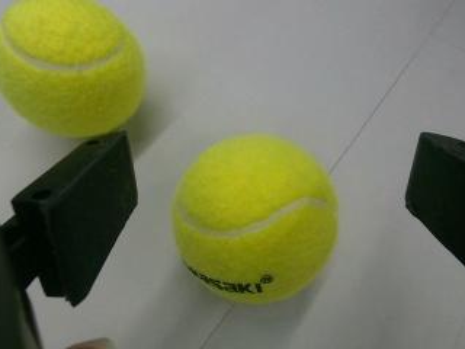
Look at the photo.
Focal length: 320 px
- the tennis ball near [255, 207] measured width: 5.8 centimetres
